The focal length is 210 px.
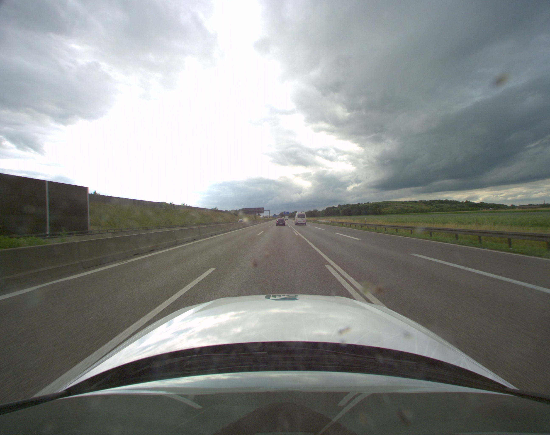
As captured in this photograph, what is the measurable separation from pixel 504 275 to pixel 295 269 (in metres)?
5.38

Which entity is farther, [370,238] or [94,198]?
[94,198]

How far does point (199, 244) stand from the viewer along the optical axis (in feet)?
43.1

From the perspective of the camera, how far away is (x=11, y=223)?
20749mm

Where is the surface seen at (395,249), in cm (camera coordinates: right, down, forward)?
(553, 155, 977)

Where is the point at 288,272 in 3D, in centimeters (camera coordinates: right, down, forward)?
(27, 159, 594)

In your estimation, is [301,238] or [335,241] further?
[301,238]

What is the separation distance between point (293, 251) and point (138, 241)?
23.3 ft

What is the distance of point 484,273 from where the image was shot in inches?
214

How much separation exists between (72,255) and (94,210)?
4369cm

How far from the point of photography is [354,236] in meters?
16.4

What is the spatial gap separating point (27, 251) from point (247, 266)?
5.70 meters

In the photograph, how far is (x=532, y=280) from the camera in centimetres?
480

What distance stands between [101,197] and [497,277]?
193 ft

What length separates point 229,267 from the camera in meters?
6.67

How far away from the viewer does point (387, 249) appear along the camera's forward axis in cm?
989

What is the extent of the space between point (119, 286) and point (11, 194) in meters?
28.6

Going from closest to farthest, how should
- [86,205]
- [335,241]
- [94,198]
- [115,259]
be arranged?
1. [115,259]
2. [335,241]
3. [86,205]
4. [94,198]

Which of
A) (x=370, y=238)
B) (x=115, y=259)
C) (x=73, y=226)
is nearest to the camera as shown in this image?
(x=115, y=259)

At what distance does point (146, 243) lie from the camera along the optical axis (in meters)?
9.95

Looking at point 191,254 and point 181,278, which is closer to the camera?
point 181,278

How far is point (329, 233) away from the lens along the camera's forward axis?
2000cm

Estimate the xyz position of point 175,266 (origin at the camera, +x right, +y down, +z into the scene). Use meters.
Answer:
(-3.51, 1.67, 6.97)
